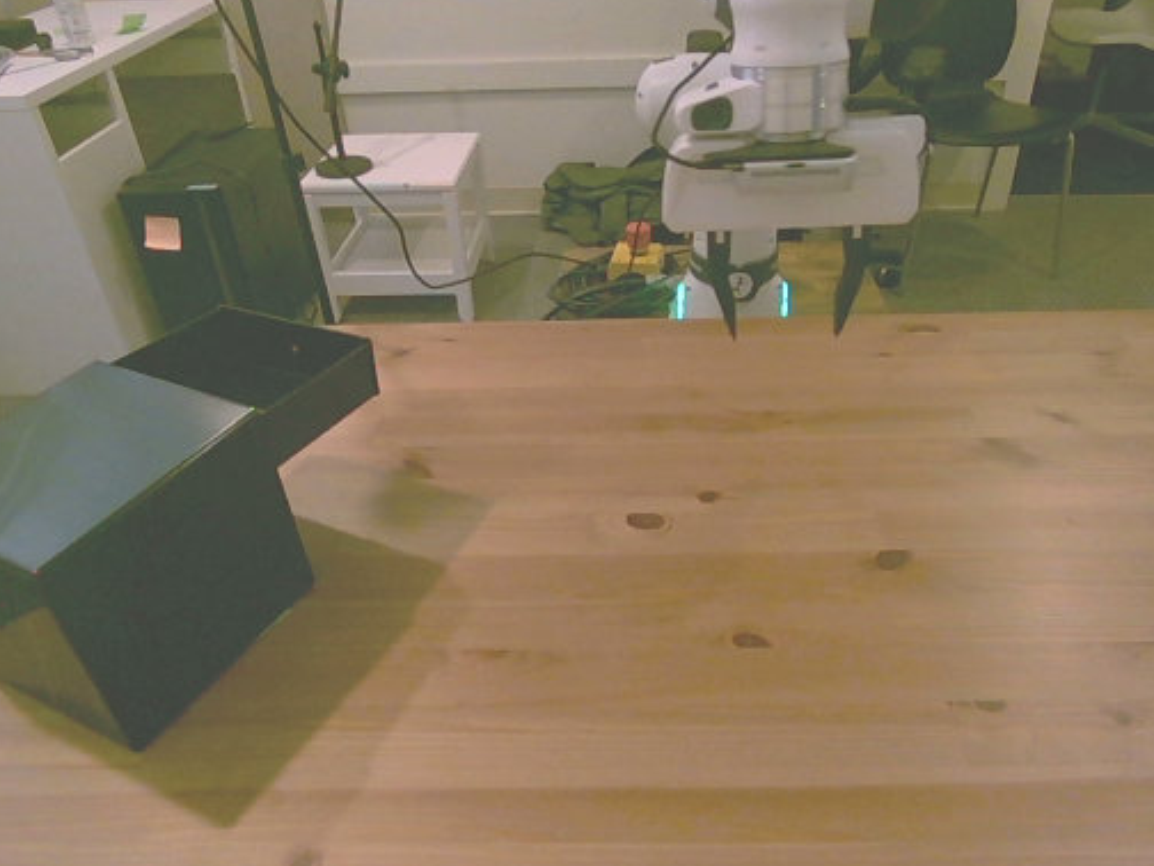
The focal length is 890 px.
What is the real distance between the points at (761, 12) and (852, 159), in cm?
13.1
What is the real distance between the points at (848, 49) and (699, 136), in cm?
12.0
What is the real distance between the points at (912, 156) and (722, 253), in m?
0.159
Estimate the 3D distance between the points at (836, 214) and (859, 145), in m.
0.054
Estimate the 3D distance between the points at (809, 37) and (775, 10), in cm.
3.1
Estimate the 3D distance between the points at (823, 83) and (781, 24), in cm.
5.0
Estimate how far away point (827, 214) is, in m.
0.692
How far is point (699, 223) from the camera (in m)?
0.707
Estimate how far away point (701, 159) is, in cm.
68.3
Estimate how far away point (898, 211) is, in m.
0.684
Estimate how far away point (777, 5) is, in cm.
60.7
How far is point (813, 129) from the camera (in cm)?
64.2
